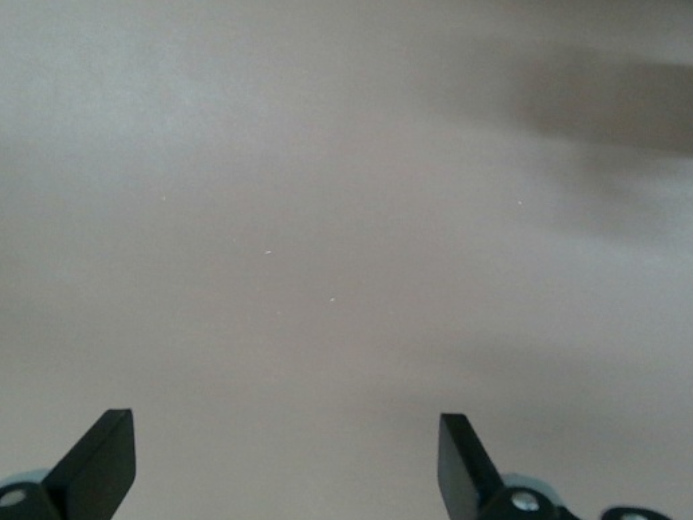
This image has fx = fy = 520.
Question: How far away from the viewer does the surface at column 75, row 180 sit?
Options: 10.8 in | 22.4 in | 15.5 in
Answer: 22.4 in

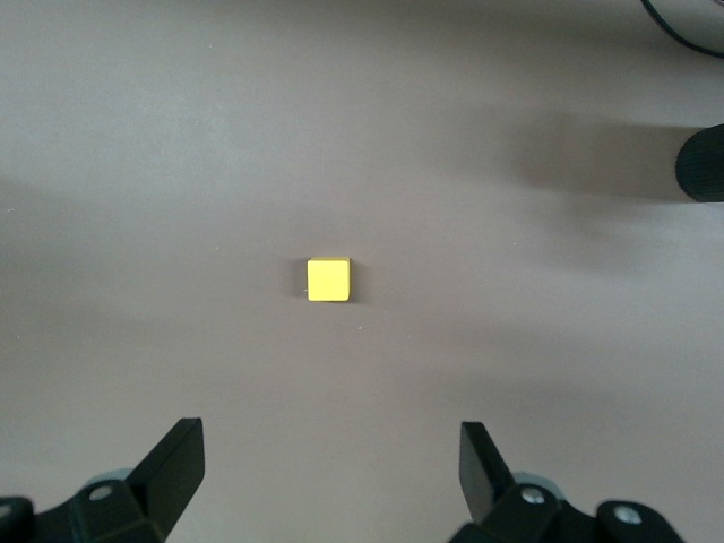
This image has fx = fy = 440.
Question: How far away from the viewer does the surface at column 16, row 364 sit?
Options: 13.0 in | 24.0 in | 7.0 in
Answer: 24.0 in

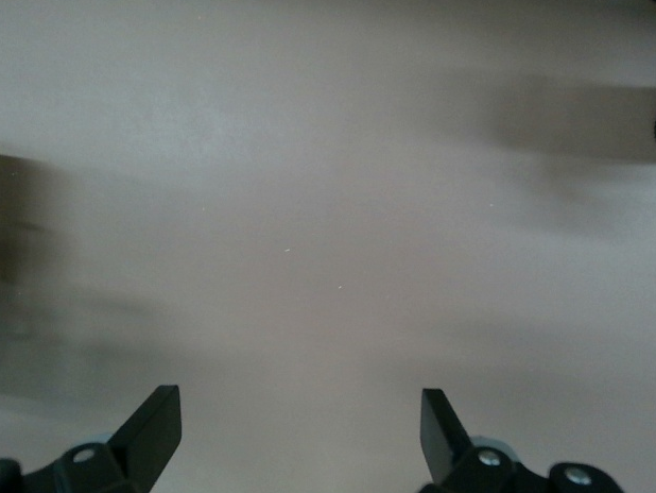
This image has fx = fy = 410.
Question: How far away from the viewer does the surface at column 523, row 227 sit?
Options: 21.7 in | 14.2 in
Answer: 21.7 in

